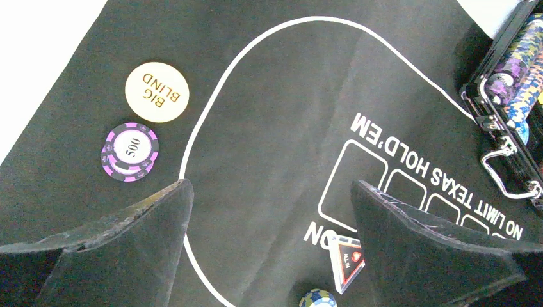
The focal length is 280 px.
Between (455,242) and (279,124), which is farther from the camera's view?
(279,124)

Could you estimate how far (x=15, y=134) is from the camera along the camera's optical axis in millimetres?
201

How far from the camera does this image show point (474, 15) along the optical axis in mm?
383

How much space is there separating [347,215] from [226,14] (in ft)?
0.812

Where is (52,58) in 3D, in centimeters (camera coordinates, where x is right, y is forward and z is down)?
(-16.8, 20.8, -7.3)

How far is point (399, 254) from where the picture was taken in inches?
3.61

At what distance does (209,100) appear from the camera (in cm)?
25.4

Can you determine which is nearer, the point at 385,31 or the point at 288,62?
the point at 288,62

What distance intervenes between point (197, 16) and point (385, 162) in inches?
10.24

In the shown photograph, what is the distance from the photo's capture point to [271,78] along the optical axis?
276 mm

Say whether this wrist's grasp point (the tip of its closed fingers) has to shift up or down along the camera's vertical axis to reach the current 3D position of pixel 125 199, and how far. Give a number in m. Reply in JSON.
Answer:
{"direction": "down", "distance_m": 0.021}

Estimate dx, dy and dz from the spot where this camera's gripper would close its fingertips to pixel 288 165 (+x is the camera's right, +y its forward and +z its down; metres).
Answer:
(0.018, 0.137, -0.006)

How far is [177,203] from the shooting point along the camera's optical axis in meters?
0.127

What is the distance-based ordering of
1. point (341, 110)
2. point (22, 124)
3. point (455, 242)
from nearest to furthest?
1. point (455, 242)
2. point (22, 124)
3. point (341, 110)

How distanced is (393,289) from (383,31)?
0.313m

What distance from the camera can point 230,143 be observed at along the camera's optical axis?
263 mm

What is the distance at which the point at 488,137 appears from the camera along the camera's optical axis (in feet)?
1.289

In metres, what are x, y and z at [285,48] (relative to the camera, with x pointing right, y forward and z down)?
(0.012, 0.279, -0.107)

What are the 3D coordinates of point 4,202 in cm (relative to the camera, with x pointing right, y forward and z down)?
(-19.8, 20.1, 3.6)

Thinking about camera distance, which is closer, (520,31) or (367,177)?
(367,177)

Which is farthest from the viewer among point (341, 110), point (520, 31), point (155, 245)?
point (520, 31)

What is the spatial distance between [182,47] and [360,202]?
0.202 meters

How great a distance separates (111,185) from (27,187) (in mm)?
55

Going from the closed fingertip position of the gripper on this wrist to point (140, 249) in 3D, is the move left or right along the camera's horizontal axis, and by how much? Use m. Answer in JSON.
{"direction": "left", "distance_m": 0.043}

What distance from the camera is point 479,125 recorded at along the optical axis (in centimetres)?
38.8

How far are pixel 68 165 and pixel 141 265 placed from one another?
169 mm

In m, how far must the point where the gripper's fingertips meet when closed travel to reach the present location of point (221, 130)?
0.125
